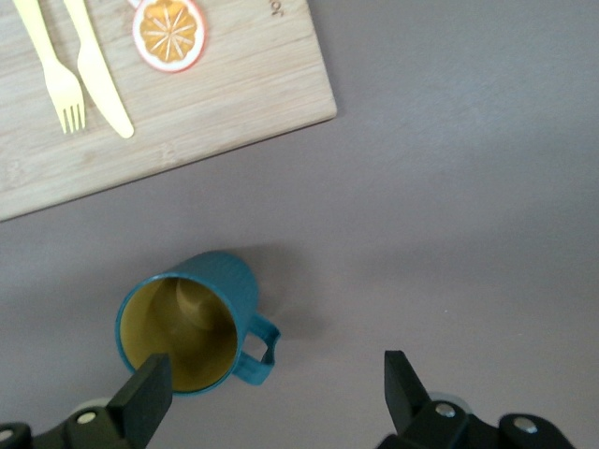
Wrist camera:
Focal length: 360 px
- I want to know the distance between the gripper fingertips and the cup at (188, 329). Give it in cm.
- 17.4cm
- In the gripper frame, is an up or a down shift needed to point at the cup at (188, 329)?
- down
